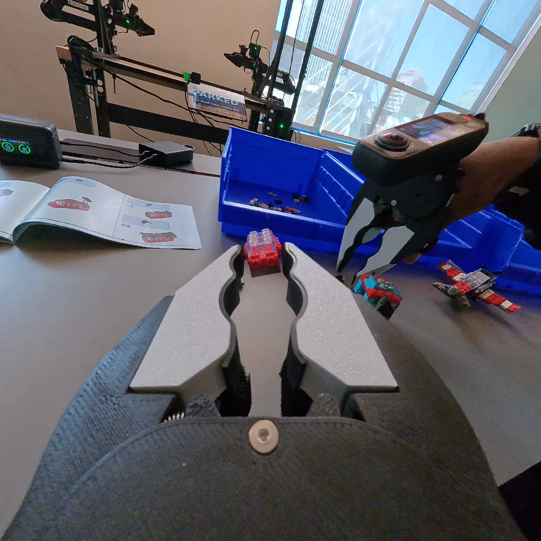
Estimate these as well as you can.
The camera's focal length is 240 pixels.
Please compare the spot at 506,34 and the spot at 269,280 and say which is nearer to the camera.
the spot at 269,280

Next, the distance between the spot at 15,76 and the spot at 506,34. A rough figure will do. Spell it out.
four hundred ninety-six centimetres

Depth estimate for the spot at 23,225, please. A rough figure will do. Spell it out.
twenty-three centimetres

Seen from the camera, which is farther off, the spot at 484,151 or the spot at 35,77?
the spot at 35,77

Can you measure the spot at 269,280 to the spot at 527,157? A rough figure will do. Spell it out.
twenty-seven centimetres

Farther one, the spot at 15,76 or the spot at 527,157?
the spot at 15,76

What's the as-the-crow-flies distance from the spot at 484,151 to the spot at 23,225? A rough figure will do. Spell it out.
forty-four centimetres

